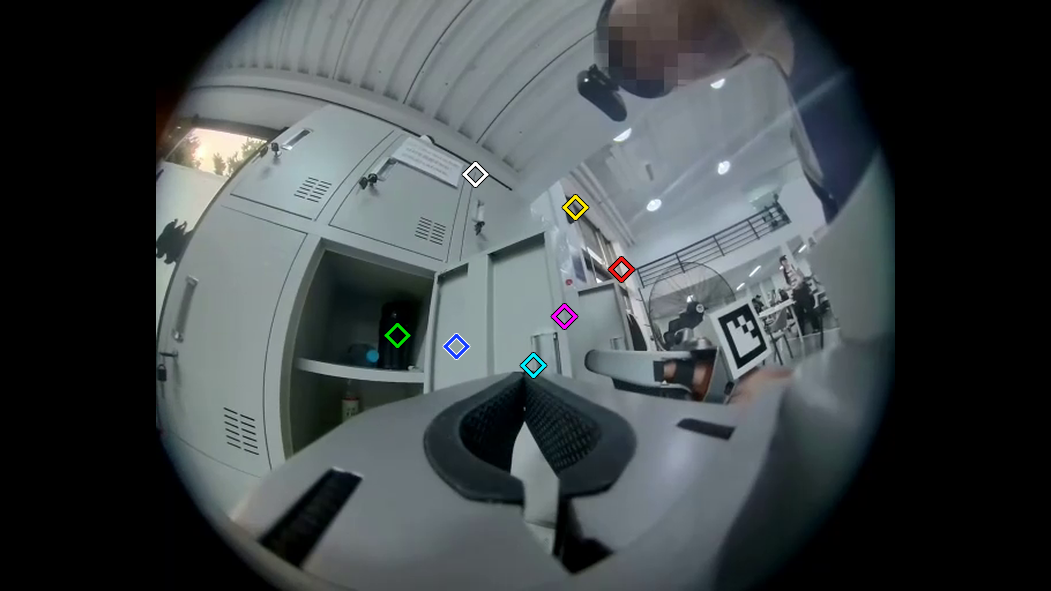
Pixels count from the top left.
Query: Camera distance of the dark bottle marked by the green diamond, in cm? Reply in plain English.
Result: Looks like 41.9 centimeters.
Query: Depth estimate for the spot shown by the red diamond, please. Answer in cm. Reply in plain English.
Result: The camera is 523.4 centimeters from the spot shown by the red diamond.
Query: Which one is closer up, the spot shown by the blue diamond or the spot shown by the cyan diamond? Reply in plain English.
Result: The spot shown by the cyan diamond sits closer.
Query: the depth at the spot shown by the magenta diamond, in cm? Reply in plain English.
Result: 19.5 centimeters, roughly.
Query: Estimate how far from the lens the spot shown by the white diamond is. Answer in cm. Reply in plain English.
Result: 55.8 centimeters or so.
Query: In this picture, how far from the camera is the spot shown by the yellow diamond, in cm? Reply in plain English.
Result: That's 424.6 centimeters.
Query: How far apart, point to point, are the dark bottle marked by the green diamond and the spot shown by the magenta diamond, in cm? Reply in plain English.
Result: My estimate is 46.7 centimeters.
